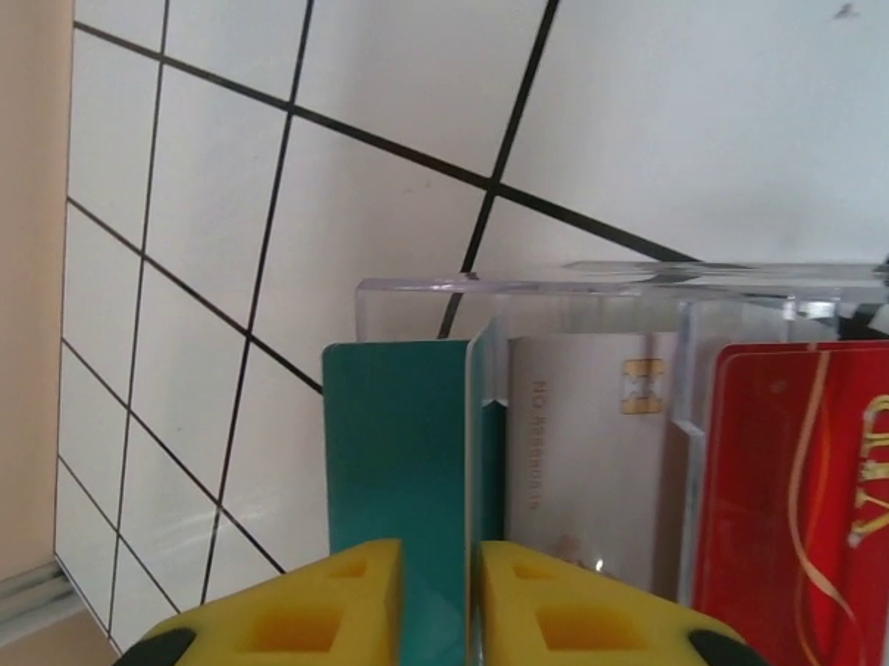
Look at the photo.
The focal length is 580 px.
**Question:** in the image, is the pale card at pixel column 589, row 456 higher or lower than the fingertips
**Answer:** Higher

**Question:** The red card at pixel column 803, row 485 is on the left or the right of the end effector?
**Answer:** Right

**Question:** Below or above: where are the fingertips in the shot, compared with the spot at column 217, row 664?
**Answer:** Above

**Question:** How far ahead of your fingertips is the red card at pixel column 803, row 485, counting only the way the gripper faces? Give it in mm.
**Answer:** 11 mm

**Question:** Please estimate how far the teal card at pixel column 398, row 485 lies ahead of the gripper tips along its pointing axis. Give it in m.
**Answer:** 0.028 m

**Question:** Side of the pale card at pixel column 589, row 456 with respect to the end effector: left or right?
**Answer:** Right

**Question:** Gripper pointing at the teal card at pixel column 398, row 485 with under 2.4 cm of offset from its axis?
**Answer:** Yes

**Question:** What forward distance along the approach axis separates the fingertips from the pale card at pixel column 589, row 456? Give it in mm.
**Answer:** 24 mm

